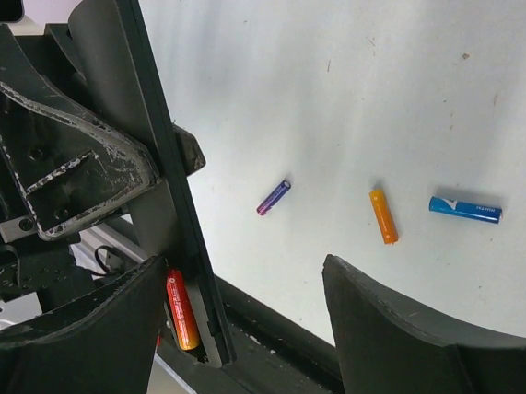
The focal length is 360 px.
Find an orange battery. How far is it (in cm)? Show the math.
Location: (377, 195)
Edge pixels: (375, 190), (392, 243)
Apparent size = √((392 − 375)² + (243 − 190)²) = 56 px
True size ≈ 4.3 cm
Depth = focal length × true size ÷ apparent size = 360 × 4.3 ÷ 56 = 27.6 cm
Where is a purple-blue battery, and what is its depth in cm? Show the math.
Location: (274, 197)
Edge pixels: (258, 213), (289, 182)
Apparent size = √((289 − 258)² + (213 − 182)²) = 44 px
True size ≈ 4.5 cm
Depth = focal length × true size ÷ apparent size = 360 × 4.5 ÷ 44 = 36.8 cm
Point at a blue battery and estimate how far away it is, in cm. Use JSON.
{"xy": [455, 207], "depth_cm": 24.4}
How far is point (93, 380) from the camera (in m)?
0.08
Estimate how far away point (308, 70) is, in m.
0.32
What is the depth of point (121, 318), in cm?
9.8
